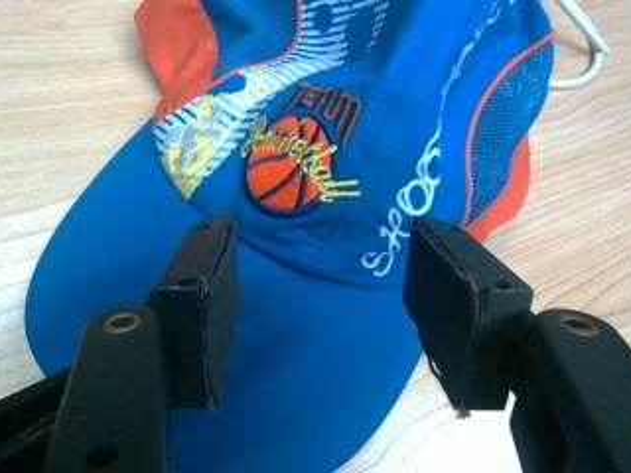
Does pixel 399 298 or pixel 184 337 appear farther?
pixel 399 298

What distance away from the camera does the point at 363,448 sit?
156 mm

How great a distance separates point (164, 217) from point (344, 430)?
0.10 m

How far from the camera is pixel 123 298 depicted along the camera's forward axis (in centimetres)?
13.5

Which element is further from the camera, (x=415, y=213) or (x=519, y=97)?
(x=519, y=97)

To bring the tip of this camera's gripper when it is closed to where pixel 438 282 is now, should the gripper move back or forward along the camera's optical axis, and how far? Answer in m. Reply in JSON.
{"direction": "back", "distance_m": 0.024}

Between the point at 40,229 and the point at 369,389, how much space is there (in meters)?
0.14

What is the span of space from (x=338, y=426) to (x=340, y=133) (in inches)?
3.79

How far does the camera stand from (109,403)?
0.05m

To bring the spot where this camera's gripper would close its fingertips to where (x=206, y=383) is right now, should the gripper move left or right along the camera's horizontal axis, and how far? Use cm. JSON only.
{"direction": "left", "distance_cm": 2.1}

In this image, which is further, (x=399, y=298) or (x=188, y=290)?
(x=399, y=298)

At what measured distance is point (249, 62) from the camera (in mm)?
171

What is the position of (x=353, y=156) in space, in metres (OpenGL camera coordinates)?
(0.011, 0.024, -0.127)

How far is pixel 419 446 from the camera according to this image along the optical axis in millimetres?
163

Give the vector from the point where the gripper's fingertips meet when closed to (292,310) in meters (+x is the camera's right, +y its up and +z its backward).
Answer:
(-0.009, -0.018, -0.027)

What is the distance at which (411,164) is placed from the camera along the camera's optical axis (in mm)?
130

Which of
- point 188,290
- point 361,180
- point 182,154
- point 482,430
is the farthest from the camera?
point 482,430

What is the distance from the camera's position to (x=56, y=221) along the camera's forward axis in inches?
6.38

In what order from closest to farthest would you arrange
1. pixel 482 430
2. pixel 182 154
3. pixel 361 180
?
pixel 361 180 → pixel 182 154 → pixel 482 430

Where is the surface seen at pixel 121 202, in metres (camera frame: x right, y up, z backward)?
(-0.071, 0.013, -0.150)

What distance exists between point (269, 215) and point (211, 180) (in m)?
0.03

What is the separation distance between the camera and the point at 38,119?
0.18 m

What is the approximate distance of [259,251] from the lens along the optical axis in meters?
0.14

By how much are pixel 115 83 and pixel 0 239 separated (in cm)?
9.2

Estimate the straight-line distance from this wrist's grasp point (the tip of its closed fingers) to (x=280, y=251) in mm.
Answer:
28

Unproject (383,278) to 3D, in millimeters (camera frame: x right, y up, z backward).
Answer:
(23, -15, -151)

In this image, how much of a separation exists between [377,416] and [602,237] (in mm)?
172
